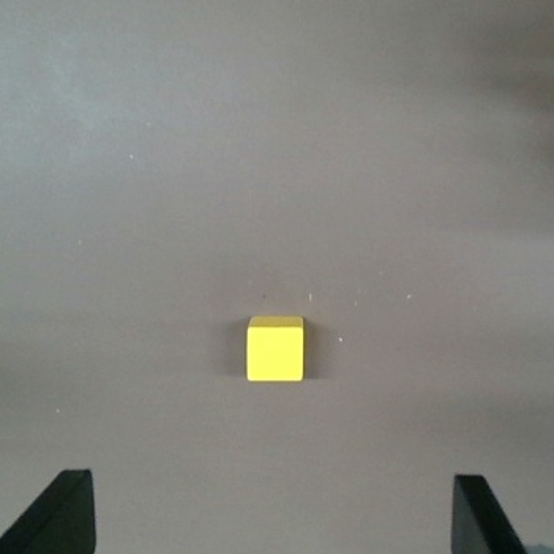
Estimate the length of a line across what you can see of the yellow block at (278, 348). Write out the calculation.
Actual size: about 4.9 cm
Opposite edges: (247, 348), (302, 348)
Apparent size = 302 - 247 = 55 px
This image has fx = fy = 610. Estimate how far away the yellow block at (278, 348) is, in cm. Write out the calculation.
Distance from the camera = focal length * actual size / apparent size = 610 * 4.9 / 55 = 54.3 cm
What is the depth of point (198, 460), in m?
0.611
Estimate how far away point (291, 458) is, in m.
0.609
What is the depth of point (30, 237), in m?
0.583
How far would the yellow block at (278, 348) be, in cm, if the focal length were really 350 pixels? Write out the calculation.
Distance from the camera = focal length * actual size / apparent size = 350 * 4.9 / 55 = 31.2 cm
